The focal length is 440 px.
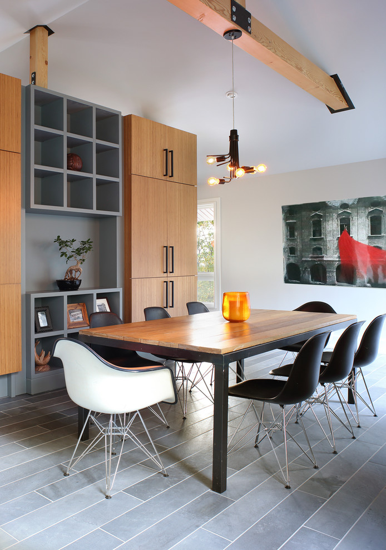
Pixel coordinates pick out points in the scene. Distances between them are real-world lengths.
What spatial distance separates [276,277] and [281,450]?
445 centimetres

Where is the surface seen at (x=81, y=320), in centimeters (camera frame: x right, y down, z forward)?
(-113, 47, 452)

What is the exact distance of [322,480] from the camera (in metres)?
2.37

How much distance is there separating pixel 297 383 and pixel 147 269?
2.82 m

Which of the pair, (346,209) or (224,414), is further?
(346,209)

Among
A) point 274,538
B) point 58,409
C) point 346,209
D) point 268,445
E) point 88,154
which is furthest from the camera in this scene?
point 346,209

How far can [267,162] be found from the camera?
6.76 m

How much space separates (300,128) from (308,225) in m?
1.45

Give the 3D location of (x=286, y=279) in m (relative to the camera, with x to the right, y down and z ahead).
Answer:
(1.45, 0.07, 6.88)

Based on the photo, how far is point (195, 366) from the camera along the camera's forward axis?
5.32 metres

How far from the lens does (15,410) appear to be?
139 inches

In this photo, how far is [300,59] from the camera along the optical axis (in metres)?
4.09

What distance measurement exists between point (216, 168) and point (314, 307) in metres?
3.78

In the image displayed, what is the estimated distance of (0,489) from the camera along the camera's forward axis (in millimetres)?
2254

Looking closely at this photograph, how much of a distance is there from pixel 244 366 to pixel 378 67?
3410 millimetres

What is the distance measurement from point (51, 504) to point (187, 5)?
9.98 ft

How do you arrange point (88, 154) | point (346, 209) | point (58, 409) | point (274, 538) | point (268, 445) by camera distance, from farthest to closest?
point (346, 209) → point (88, 154) → point (58, 409) → point (268, 445) → point (274, 538)

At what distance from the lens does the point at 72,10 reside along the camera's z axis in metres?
3.98

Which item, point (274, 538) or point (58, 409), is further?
point (58, 409)

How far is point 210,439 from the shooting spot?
2.93 m

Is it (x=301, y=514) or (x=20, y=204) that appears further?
(x=20, y=204)

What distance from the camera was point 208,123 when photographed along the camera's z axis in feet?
19.6

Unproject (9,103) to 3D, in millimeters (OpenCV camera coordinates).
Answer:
(-1551, -1452, 3762)
